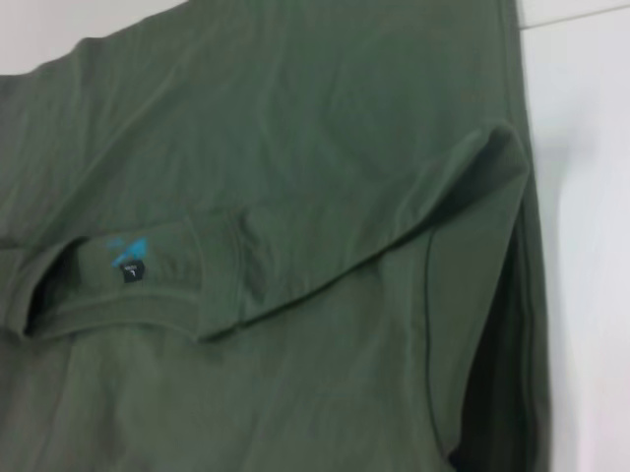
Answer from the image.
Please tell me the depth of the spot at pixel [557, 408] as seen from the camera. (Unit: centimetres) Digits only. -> 24.0
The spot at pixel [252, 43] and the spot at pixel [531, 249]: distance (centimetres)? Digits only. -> 27.6
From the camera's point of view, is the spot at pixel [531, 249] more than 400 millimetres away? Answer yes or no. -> no
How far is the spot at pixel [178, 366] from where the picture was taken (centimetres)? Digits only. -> 34.3
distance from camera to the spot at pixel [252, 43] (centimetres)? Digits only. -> 45.2
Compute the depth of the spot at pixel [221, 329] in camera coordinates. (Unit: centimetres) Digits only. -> 34.0
